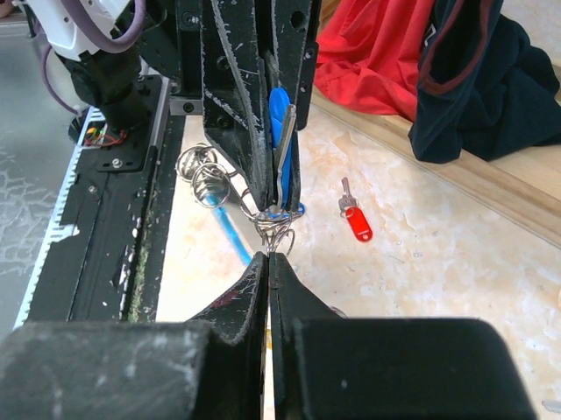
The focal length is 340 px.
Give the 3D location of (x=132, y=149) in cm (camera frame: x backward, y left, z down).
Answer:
(-51.0, 22.0, -9.5)

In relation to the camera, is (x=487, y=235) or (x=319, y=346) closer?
(x=319, y=346)

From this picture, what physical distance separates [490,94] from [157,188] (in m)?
0.464

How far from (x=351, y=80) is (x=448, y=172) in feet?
0.568

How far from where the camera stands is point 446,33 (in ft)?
0.834

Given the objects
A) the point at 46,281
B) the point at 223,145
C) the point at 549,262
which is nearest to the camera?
the point at 223,145

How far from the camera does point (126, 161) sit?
50.0 centimetres

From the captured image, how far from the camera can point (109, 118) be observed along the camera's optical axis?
0.507 metres

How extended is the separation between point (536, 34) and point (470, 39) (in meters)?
0.464

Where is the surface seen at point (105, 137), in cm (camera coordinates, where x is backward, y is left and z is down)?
(-52.5, 26.9, -11.6)

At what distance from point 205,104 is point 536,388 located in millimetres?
401

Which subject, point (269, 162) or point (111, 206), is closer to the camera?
point (269, 162)

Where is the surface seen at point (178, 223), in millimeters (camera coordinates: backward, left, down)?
(-453, 134, 14)

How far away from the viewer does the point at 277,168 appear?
13.1 centimetres

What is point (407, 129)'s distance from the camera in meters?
0.434

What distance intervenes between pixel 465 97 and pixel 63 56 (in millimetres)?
453

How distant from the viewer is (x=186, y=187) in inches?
18.95

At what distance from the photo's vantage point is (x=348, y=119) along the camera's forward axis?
500 mm

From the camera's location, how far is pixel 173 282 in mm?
414

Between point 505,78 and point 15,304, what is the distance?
0.686 m

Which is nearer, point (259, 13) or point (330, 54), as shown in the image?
point (259, 13)

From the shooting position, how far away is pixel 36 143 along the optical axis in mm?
538

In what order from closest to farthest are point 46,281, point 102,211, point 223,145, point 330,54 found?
point 223,145 < point 46,281 < point 102,211 < point 330,54
